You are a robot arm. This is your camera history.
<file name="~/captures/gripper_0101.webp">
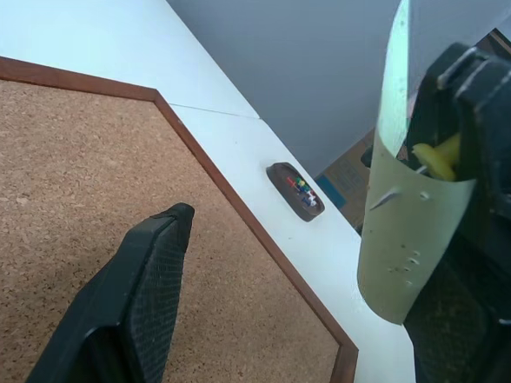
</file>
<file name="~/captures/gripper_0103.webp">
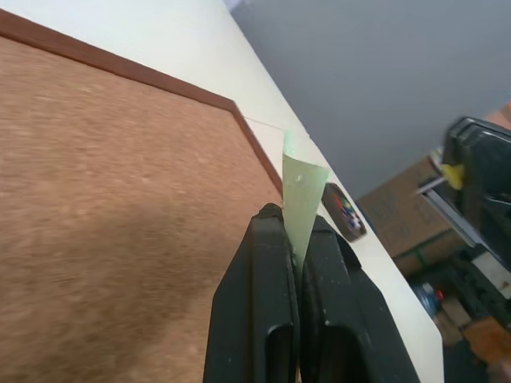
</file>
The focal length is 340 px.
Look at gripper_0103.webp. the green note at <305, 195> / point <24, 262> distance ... 9.0cm
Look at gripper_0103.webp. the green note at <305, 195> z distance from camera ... 8.0cm
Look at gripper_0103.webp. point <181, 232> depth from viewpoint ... 17.3cm
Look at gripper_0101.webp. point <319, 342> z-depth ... 25.2cm
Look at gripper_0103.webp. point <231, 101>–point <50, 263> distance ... 26.6cm
